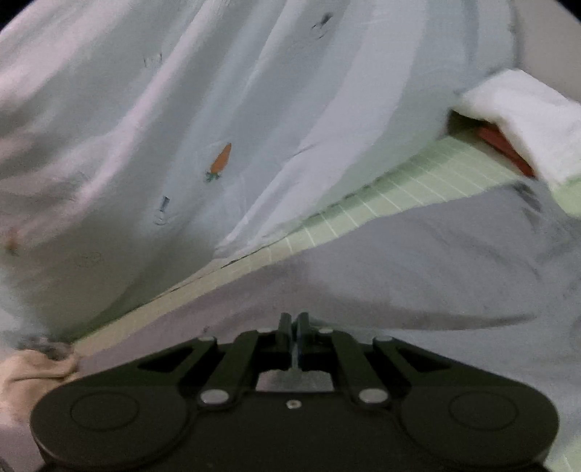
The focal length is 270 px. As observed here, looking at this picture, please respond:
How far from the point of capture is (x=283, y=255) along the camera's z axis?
438 millimetres

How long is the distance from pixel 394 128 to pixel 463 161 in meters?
0.17

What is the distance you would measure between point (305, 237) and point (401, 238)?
15.6cm

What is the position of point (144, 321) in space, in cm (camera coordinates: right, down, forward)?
(-28.7, 13.4, 44.7)

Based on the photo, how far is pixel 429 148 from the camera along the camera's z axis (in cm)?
51.5

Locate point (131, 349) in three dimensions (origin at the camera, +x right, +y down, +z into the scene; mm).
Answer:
(-295, 177, 403)

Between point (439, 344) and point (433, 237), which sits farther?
point (433, 237)

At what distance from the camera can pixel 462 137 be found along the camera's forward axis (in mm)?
507

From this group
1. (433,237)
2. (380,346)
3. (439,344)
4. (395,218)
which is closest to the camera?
(380,346)

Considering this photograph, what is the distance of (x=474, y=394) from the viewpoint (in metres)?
0.05

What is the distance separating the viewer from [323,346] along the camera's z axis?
0.09 m

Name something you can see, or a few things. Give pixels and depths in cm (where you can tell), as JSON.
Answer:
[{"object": "green checked sheet", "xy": [392, 196], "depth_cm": 44.4}, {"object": "white folded cloth", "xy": [526, 116]}]

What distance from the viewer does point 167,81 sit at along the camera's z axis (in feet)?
0.96

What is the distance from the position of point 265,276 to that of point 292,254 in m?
0.06

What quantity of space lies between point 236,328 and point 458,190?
1.349ft

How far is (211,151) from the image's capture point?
1.258ft

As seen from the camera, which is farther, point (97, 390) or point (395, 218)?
point (395, 218)

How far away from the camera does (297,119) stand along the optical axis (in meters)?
0.39
